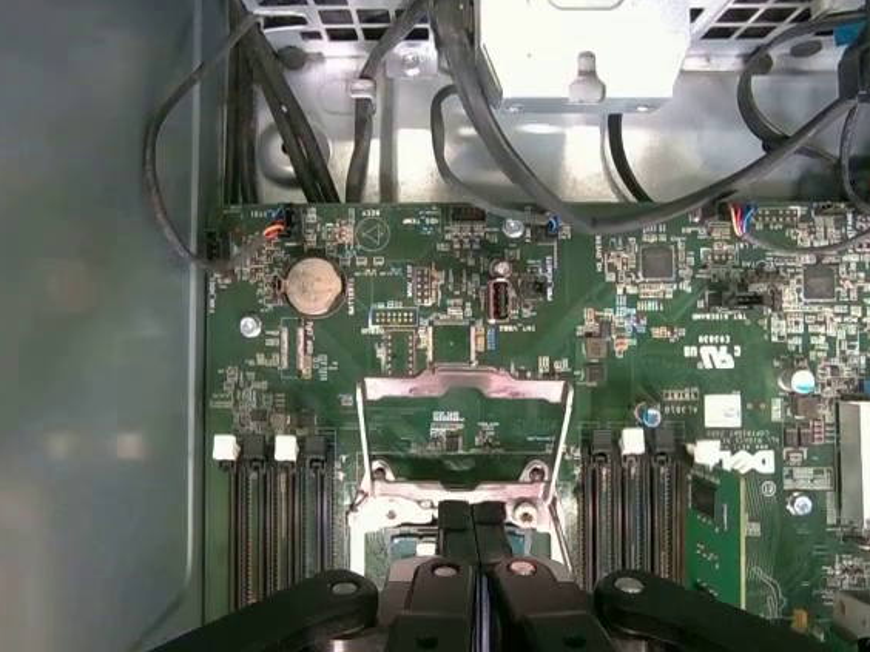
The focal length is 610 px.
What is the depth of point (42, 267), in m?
0.133
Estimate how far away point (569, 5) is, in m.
0.140
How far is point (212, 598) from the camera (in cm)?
21.4
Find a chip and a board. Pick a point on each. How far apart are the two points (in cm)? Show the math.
Chip: at (656, 258), depth ≈ 21.9 cm
Board: at (687, 327), depth ≈ 21.8 cm
Difference across the image ≈ 2.7 cm
Depth difference = 21.9 − 21.8 = 0.1 cm
Straight-line distance = √(difference across the image² + depth difference²) = √(2.7² + 0.1²) = 2.7 cm
